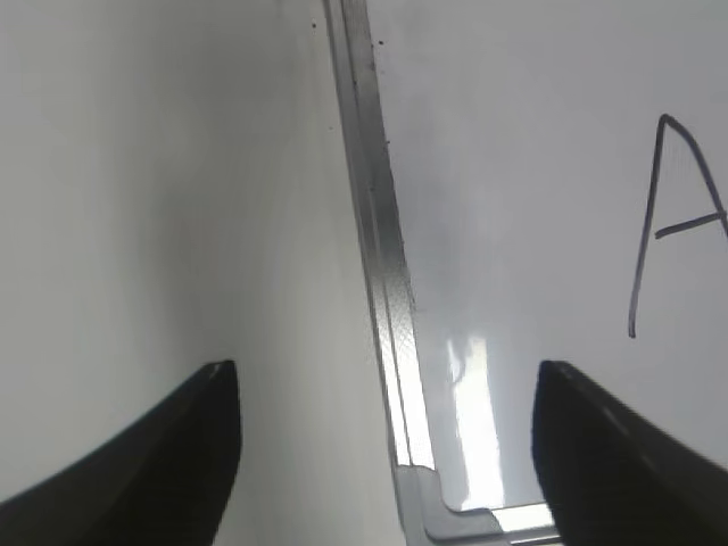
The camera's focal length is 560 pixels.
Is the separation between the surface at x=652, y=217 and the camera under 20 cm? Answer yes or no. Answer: No.
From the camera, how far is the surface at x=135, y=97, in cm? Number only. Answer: 26.5
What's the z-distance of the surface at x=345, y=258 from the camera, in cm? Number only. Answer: 26.3
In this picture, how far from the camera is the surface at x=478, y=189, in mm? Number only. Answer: 259
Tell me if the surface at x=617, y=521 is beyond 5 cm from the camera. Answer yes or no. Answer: Yes.
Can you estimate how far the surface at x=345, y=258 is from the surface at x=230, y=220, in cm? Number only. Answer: 5.7
